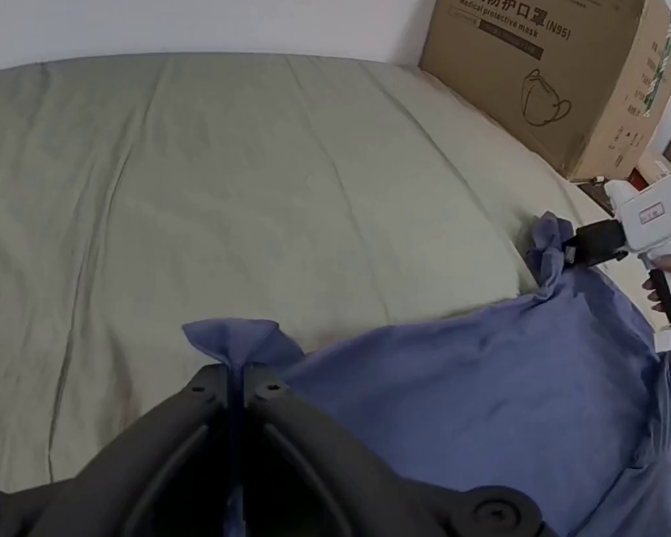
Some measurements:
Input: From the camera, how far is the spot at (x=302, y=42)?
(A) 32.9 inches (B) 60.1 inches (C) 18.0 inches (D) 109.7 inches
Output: A
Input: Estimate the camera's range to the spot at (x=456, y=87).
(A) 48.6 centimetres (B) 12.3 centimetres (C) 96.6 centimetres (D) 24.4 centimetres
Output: C
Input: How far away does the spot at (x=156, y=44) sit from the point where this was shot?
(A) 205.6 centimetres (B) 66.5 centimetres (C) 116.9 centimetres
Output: B
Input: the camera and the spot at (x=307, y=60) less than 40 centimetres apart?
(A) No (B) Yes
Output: A
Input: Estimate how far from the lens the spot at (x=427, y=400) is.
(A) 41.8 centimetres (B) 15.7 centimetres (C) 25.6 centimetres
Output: C
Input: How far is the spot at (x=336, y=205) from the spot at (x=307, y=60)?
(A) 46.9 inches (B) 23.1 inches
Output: B
